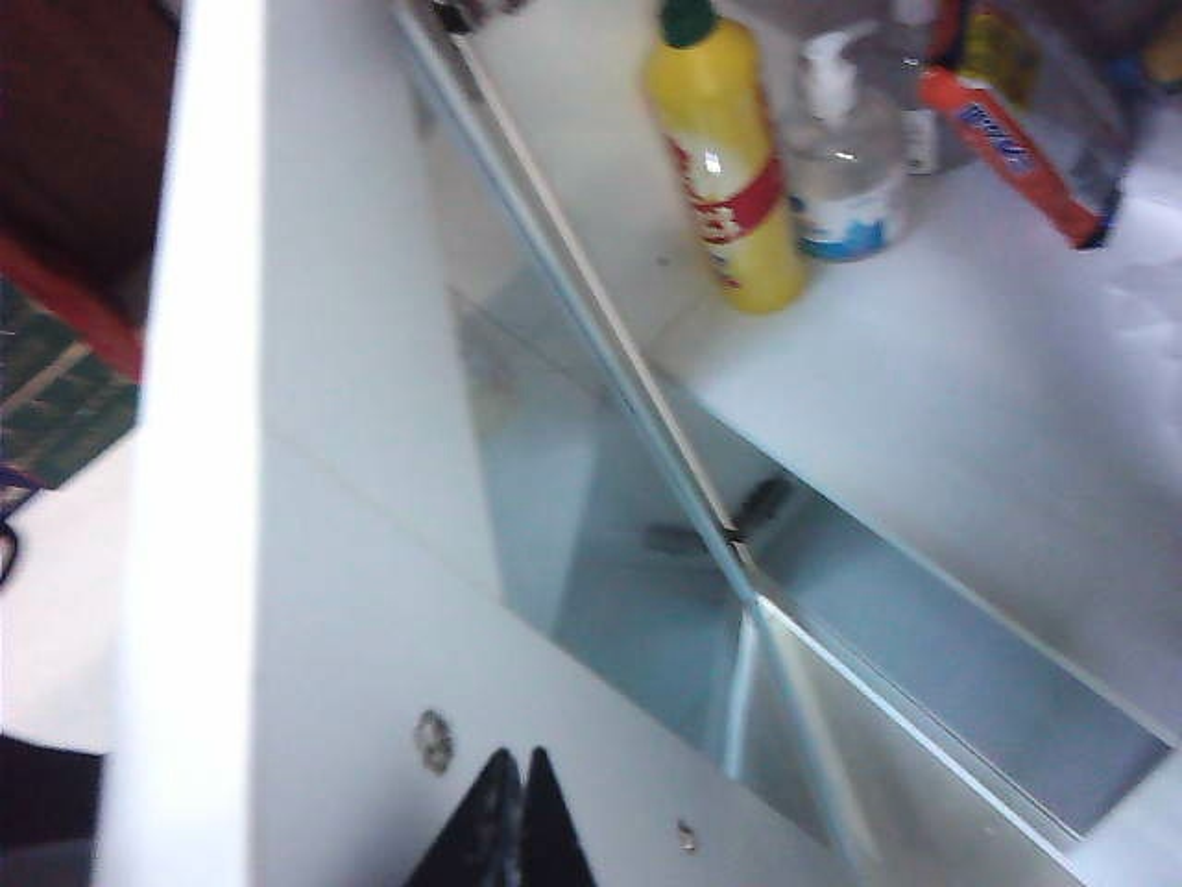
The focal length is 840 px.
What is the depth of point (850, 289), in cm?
56.7
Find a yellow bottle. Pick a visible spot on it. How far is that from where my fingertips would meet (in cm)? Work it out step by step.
Where the fingertips would meet: pixel (523, 767), depth ~ 9.6 cm
Yellow bottle: pixel (704, 87), depth ~ 42.9 cm
Ahead = object depth - fingertip depth = 42.9 - 9.6 = 33.3 cm
Right of the fingertips ~ 6.1 cm
Down from the fingertips ~ -21.7 cm
Distance = sqrt(ahead**2 + right**2 + down**2) = sqrt(33.3**2 + 6.1**2 + (-21.7)**2) = 40.2 cm
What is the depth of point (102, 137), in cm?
169.0
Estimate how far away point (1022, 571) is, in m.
0.447
